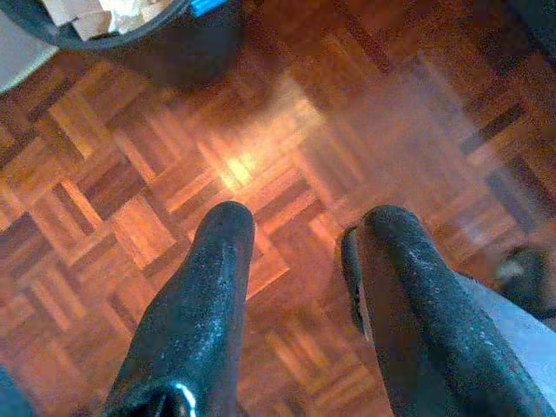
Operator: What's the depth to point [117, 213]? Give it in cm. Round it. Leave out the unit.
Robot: 66
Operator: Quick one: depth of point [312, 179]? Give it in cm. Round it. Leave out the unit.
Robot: 63
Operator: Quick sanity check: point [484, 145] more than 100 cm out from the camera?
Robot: no
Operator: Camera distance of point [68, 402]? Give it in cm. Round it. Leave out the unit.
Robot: 68
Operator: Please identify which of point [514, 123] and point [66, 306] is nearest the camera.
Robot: point [514, 123]
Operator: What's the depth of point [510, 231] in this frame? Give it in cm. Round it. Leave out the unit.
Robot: 60
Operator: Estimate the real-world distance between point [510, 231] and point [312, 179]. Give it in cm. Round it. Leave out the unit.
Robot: 36
